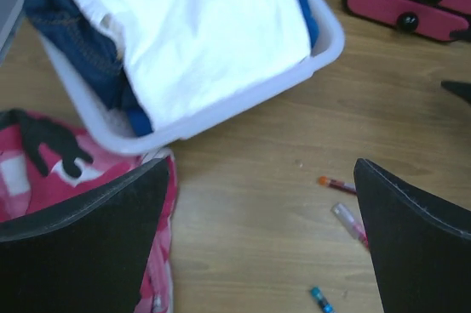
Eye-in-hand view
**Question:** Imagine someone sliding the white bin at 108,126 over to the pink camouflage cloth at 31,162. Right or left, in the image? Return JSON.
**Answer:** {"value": "left"}

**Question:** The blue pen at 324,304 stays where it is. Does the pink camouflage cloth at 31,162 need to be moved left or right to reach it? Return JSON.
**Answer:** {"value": "right"}

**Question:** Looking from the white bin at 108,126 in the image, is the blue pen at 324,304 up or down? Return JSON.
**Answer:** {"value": "down"}

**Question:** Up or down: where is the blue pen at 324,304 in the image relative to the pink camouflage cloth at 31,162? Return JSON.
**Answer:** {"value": "down"}

